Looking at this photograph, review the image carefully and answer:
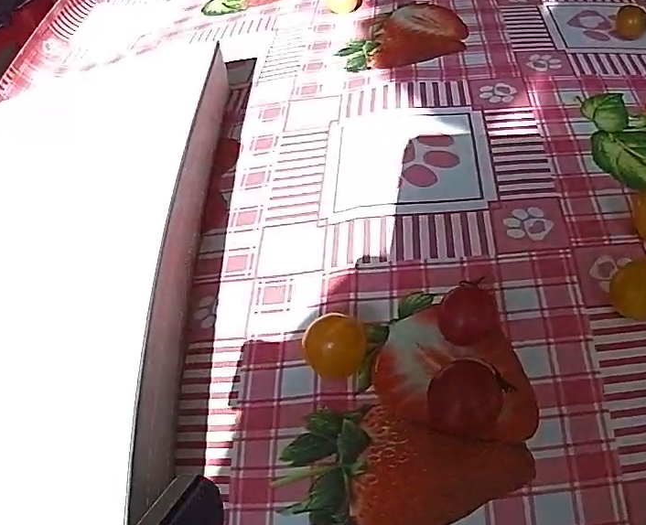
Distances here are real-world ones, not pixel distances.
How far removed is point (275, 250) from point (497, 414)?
116mm

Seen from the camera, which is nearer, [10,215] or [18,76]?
[10,215]

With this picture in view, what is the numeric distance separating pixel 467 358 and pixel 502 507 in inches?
2.06

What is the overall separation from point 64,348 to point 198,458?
0.275 feet

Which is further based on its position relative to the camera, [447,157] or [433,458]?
[447,157]

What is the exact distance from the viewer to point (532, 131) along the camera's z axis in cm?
24.5

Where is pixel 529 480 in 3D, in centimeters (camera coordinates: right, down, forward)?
(5.9, 6.5, 15.0)

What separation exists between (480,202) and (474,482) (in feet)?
0.380

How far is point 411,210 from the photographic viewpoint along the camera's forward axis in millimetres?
229

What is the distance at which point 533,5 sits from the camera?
32.6cm

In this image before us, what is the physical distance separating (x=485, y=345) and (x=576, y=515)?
65 mm

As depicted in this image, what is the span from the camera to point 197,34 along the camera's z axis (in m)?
0.394

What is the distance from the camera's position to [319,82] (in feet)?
1.017

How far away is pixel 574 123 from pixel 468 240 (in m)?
0.090

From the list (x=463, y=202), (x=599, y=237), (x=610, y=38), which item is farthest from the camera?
(x=610, y=38)

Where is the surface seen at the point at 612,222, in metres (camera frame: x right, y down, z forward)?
(0.113, -0.018, 0.201)

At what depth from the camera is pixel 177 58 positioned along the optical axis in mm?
303

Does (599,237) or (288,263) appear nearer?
(599,237)

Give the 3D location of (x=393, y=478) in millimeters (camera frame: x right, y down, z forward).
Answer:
(20, 65, 161)

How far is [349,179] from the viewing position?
0.818 ft

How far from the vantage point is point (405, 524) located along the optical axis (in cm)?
15.2

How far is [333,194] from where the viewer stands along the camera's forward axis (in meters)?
0.246

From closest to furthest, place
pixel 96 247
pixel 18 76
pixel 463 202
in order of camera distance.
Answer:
pixel 463 202 < pixel 96 247 < pixel 18 76
